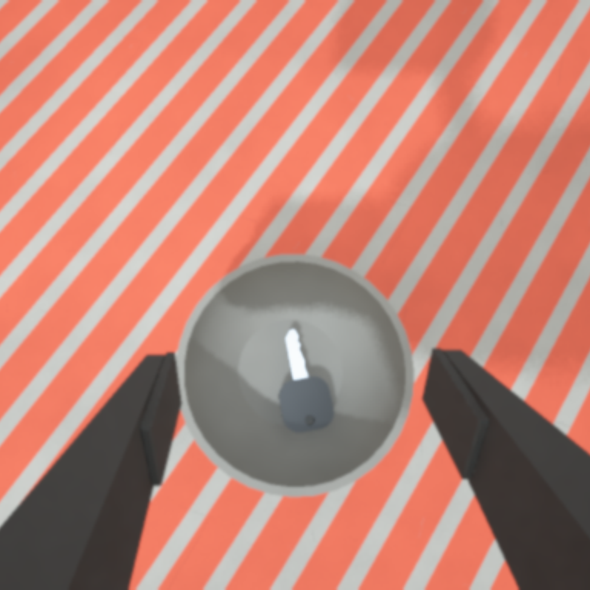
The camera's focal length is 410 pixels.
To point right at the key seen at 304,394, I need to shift 6 millimeters right and 42 millimeters down.
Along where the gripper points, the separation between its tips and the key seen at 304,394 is 41 millimeters.
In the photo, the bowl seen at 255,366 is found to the left of the gripper.
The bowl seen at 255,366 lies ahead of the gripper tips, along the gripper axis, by 53 millimeters.
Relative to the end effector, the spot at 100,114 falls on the left.
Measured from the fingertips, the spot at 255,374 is 66 millimeters away.
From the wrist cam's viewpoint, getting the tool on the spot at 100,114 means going up.
